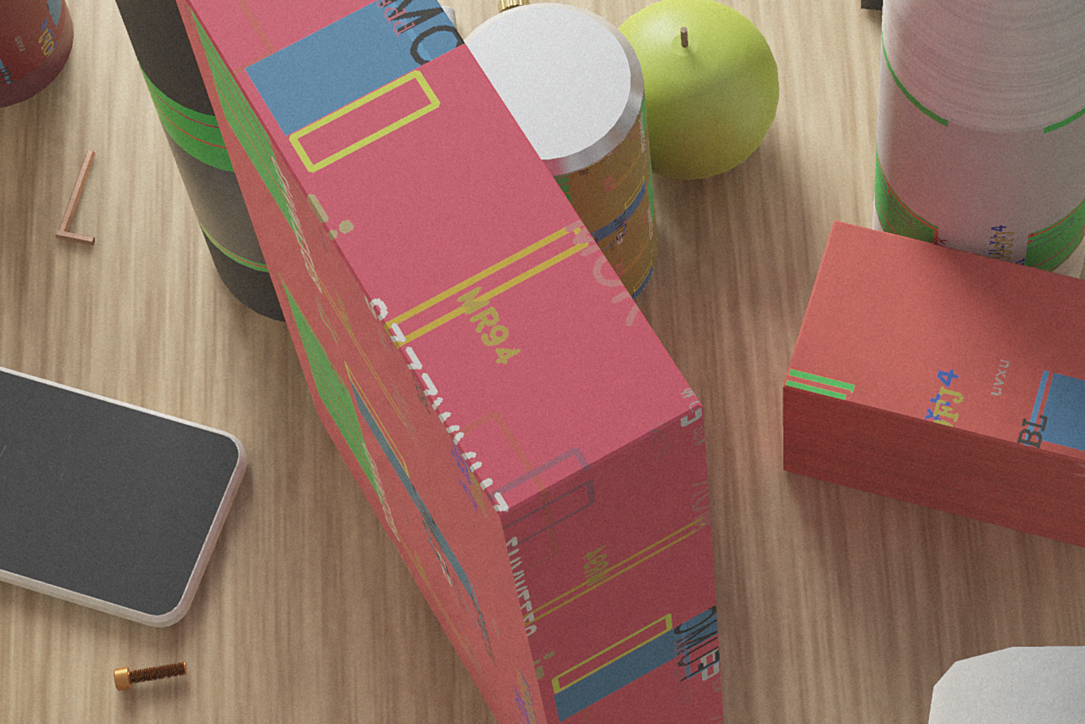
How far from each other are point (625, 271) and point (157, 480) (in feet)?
0.592

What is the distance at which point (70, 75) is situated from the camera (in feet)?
3.816

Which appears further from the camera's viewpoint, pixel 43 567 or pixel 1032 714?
pixel 43 567

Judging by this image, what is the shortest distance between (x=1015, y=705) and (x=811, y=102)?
0.674m

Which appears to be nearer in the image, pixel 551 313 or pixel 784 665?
pixel 551 313

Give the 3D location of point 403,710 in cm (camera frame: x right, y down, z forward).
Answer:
(-4.7, 11.9, 104.5)

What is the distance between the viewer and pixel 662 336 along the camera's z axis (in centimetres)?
109.8

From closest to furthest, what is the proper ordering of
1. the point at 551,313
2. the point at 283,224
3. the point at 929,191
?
the point at 551,313 → the point at 283,224 → the point at 929,191

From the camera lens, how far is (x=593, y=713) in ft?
2.965

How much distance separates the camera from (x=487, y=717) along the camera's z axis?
3.416 ft

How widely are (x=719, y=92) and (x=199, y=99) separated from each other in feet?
0.660

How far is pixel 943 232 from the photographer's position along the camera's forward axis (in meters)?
1.021

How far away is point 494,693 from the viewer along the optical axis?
0.996 m

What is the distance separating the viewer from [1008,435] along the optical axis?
0.995 m

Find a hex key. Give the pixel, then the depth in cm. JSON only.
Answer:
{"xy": [74, 203], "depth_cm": 113.6}

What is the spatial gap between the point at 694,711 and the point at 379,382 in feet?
0.565

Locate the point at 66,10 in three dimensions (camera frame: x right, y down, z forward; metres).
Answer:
(-0.180, -0.133, 1.161)

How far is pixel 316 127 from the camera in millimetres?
798
